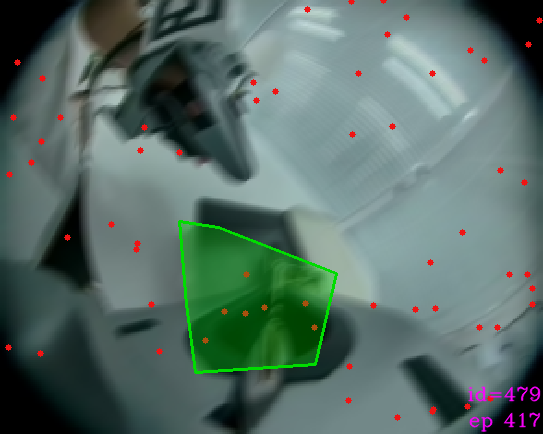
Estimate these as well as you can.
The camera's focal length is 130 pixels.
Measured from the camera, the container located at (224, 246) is 17.2 centimetres away.
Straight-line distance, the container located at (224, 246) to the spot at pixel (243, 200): 11.8 centimetres.
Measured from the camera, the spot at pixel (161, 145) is 20.3 centimetres away.
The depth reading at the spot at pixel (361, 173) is 42.1 centimetres.
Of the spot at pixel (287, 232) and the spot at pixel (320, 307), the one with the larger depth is the spot at pixel (287, 232).
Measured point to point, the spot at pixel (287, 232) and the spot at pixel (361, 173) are 43.5 centimetres apart.
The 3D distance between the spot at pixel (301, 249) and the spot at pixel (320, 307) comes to 10.7 centimetres.
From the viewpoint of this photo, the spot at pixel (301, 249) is 16.6 centimetres away.
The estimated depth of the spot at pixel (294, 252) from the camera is 18.3 centimetres.
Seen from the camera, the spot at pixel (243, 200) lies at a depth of 26.2 centimetres.
